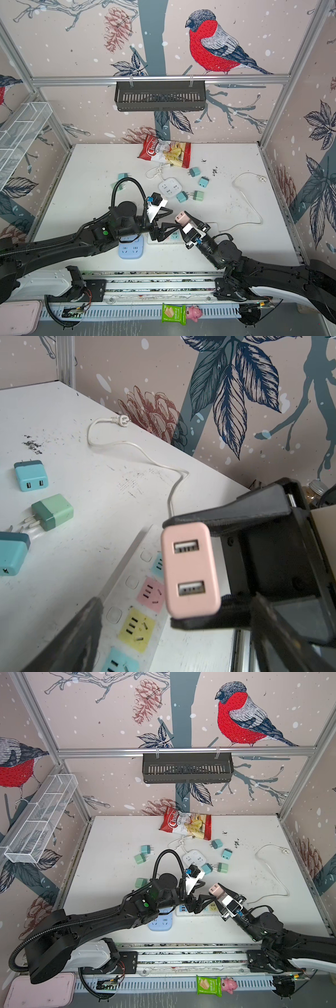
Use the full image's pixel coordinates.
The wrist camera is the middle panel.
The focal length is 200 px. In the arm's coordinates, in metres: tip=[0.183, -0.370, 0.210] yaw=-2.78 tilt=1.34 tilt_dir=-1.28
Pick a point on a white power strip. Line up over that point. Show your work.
White power strip: pixel (131, 582)
Spot straight below the gripper: (173, 606)
Offset right in the image ≈ -0.005 m
Offset up in the image ≈ 0.091 m
Image right, in the arm's axes = (cos(yaw), sin(yaw)) = (cos(-2.78), sin(-2.78)) = (-0.935, -0.354)
Image up, in the arm's axes = (-sin(yaw), cos(yaw)) = (0.354, -0.935)
Move = offset right · image right + offset up · image up = -0.005 · (-0.935, -0.354) + 0.091 · (0.354, -0.935) = (0.037, -0.083) m
Goal = tip + move = (0.183, -0.370) + (0.037, -0.083) = (0.220, -0.453) m
Length of the move = √(0.037² + (-0.083)²) = 0.091 m
Already lined up (within 0.02 m)? 0.091 ≥ 0.02, so no
